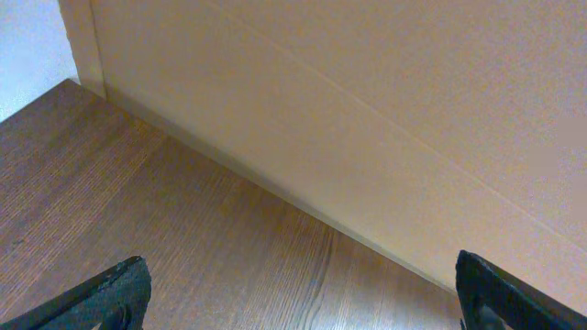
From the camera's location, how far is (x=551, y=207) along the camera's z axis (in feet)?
0.97

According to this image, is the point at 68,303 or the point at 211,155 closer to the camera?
the point at 68,303

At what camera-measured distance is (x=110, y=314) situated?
0.07 metres

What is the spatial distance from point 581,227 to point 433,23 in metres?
0.26

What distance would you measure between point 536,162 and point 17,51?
52.9 cm

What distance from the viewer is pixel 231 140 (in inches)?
16.43

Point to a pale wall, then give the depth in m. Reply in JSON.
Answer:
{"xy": [385, 101], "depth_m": 0.288}

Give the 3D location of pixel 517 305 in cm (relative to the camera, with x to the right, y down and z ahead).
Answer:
(4.9, 3.1, 6.4)

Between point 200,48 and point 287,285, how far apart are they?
11.59 inches

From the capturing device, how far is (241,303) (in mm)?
331

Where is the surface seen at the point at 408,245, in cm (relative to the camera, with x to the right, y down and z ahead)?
(16.9, 11.7, 42.4)

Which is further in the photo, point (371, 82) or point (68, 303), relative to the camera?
point (371, 82)

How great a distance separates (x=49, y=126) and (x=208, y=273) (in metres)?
0.26

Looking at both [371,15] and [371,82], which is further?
[371,82]

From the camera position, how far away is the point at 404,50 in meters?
0.25

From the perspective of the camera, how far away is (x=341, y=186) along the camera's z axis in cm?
39.6

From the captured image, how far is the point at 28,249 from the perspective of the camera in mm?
286

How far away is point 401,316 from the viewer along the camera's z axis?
1.293 ft
